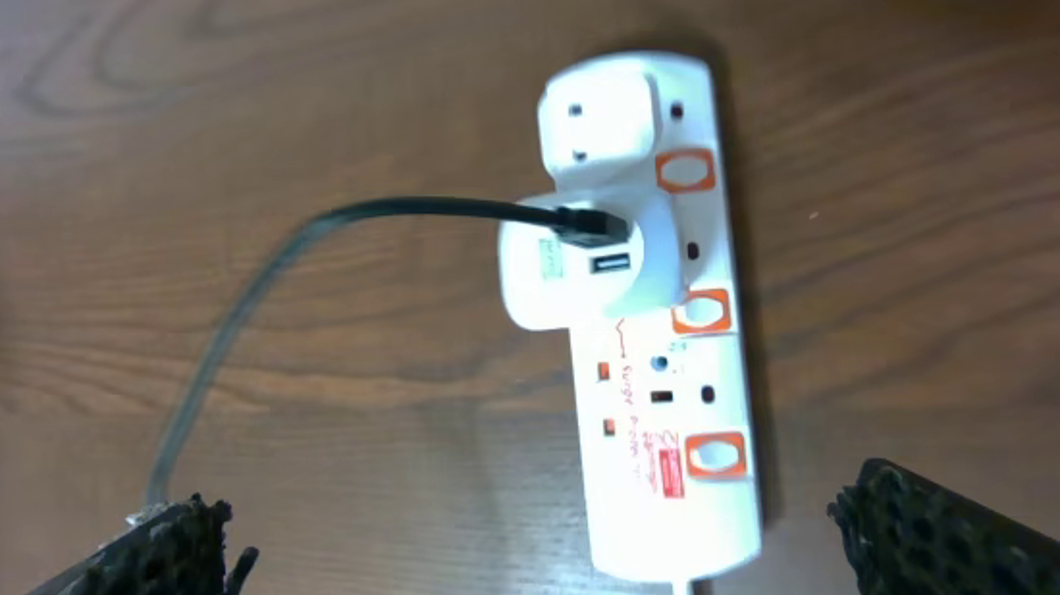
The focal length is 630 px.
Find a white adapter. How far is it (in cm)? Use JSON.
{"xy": [642, 293], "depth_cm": 21.4}
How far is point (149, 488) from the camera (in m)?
0.412
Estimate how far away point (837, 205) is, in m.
0.238
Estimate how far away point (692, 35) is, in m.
0.261
